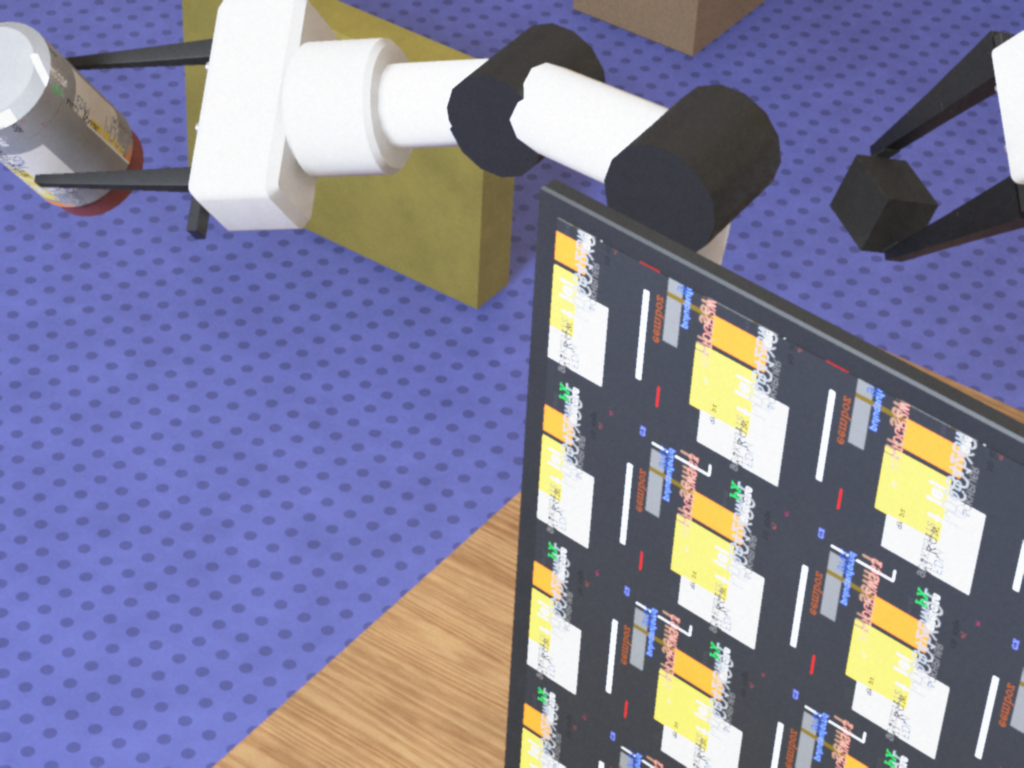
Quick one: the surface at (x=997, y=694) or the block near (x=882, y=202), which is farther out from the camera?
The block near (x=882, y=202).
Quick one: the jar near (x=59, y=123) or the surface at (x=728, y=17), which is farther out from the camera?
The surface at (x=728, y=17).
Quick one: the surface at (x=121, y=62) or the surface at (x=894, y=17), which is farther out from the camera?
The surface at (x=894, y=17).
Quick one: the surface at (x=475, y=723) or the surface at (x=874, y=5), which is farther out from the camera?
The surface at (x=874, y=5).
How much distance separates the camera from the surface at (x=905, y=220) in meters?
1.48 m.
